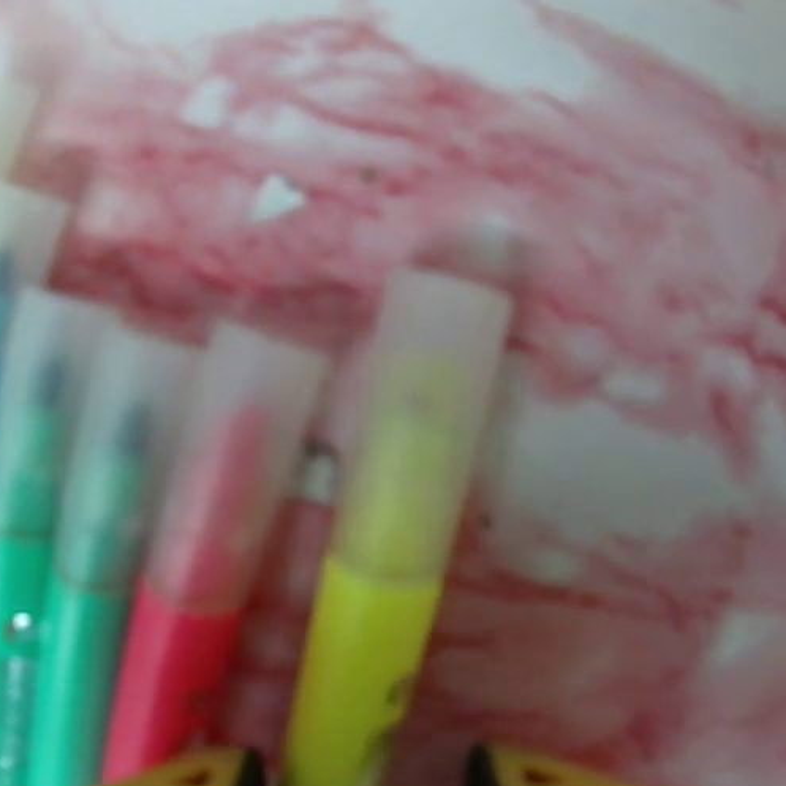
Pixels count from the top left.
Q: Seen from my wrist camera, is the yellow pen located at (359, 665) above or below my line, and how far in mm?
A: 26 millimeters up
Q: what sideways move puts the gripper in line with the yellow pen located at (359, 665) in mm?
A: 4 millimeters to the left
